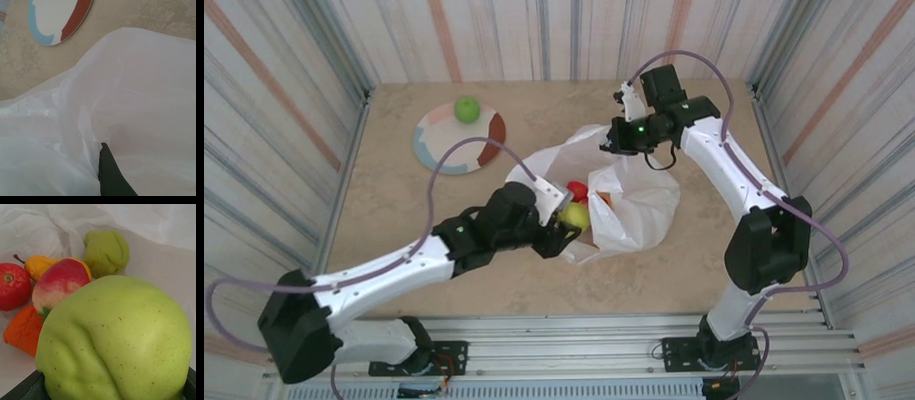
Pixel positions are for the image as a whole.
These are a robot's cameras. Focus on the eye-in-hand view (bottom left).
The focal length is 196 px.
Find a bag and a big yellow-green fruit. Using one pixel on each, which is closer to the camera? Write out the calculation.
Bag: at (193, 257), depth ≈ 39.9 cm
Big yellow-green fruit: at (118, 352), depth ≈ 7.0 cm
Compare the depths: 7.0 < 39.9
Closer: big yellow-green fruit
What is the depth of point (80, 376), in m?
0.074
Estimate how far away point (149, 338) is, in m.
0.072
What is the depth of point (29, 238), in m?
0.323
